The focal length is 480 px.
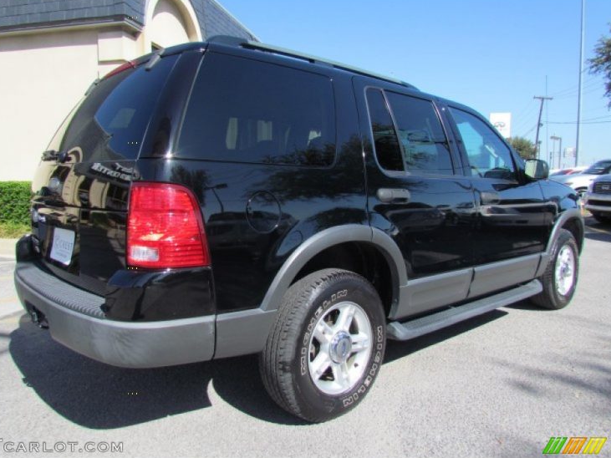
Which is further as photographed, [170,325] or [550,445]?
[550,445]

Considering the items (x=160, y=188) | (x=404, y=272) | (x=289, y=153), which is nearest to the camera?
(x=160, y=188)

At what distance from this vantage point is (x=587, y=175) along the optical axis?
58.4 feet

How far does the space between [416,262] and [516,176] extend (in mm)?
1754

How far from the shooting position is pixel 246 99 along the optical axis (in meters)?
2.46

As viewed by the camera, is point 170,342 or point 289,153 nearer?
point 170,342

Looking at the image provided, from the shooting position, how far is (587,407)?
296 centimetres

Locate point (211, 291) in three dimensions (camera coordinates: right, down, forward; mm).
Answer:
(-437, 290, 2212)

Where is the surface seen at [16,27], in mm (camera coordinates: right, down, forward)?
(-6128, -4260, 9907)

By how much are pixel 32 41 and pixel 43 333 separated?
8.57 meters

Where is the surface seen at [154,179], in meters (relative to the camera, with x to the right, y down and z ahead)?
(-0.68, -0.22, 2.11)

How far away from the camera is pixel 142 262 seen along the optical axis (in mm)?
2120

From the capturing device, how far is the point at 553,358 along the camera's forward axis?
3.69m

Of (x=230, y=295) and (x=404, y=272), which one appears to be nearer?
(x=230, y=295)

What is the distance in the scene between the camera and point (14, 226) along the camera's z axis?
30.2ft

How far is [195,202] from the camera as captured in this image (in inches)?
85.0

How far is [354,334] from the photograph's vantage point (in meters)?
2.88

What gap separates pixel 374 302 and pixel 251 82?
146 cm

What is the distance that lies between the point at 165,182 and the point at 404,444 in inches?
71.7

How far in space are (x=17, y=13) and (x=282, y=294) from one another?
34.9 ft

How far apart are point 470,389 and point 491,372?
34cm

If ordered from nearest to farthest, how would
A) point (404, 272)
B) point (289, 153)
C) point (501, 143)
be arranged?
point (289, 153)
point (404, 272)
point (501, 143)

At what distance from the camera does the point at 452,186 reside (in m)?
3.47
